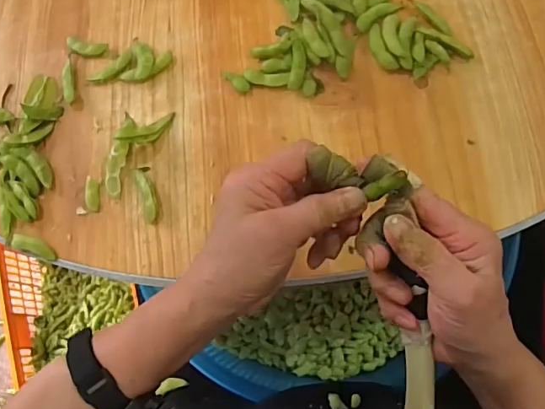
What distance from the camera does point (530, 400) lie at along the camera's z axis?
28.9cm

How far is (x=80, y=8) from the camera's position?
0.482m

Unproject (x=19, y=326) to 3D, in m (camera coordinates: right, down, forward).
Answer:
(-0.541, 0.242, 0.988)

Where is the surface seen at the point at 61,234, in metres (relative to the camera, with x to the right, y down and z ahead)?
(-0.181, 0.021, 0.420)

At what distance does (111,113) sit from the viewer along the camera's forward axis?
17.51 inches

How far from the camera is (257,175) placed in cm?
30.4

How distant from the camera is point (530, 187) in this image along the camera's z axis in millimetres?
388

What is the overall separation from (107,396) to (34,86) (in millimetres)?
298

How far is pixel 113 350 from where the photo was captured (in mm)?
308

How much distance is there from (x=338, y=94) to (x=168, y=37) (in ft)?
0.543

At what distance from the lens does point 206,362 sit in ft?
1.673

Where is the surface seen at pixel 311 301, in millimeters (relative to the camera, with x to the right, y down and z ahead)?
(44, 109, 580)

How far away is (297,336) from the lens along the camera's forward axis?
56.9cm

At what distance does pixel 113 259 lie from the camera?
40.9 cm

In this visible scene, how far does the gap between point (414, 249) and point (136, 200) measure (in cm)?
23.6
